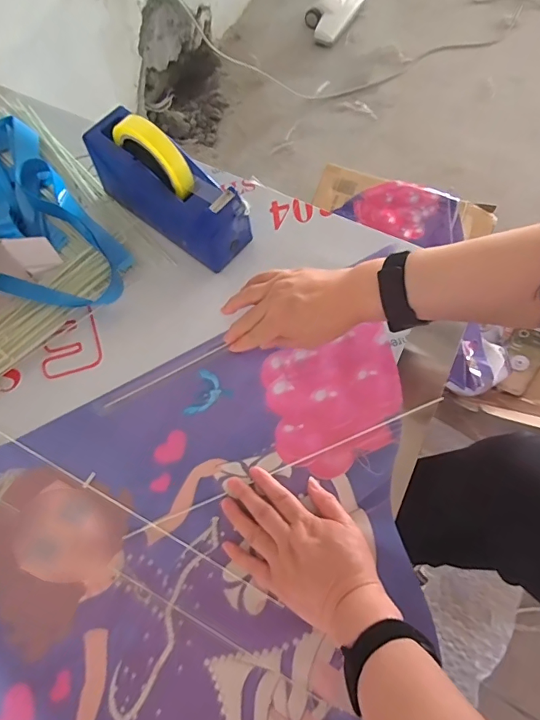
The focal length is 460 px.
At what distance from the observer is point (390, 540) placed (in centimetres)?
45.0

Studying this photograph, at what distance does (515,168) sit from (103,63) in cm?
101.5

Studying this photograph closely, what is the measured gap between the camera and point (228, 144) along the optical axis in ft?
3.981

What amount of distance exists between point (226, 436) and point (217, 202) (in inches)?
9.84

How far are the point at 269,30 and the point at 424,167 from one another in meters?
0.630

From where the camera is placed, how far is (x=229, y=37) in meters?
1.328

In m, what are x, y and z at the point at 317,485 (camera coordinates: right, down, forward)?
(0.048, 0.127, 0.464)

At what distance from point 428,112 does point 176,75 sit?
2.406 feet

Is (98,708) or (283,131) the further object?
(283,131)

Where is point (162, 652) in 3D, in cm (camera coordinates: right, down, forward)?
(-9.8, 26.7, 41.7)

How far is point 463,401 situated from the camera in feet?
3.041

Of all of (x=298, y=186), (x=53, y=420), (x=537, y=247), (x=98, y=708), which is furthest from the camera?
(x=298, y=186)

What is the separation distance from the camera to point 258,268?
0.565 metres

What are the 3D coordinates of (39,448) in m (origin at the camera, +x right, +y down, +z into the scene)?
(-0.245, 0.094, 0.486)

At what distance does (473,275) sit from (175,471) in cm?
34.0

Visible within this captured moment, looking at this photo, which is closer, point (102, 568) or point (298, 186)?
point (102, 568)

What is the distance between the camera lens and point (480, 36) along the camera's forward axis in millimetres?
1335

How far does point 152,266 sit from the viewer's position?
1.871 feet

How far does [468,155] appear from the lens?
1.191 meters

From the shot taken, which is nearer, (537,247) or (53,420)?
(537,247)

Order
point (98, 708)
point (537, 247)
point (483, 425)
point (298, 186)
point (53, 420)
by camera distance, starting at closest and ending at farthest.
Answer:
point (537, 247)
point (98, 708)
point (53, 420)
point (483, 425)
point (298, 186)

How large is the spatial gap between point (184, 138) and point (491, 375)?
947 millimetres

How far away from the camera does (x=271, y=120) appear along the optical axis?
124.0cm
